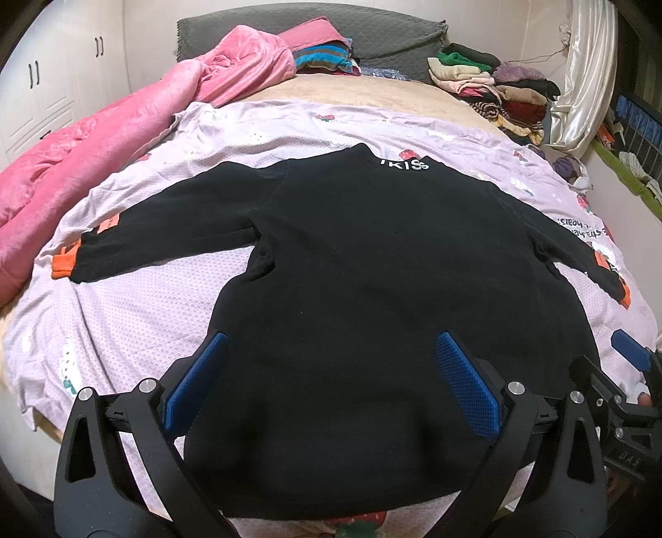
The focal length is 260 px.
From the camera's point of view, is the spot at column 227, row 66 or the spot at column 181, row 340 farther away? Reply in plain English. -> The spot at column 227, row 66, by depth.
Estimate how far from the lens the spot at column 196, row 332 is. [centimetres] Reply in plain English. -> Close to 18.3 cm.
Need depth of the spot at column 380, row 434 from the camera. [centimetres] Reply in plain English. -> Around 13.7 cm.
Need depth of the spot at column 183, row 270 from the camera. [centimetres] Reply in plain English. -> Looks like 23.2 cm.
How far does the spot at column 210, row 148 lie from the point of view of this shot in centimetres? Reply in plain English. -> 42.9 cm.
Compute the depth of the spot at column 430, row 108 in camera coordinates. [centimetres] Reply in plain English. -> Roughly 87.1 cm.
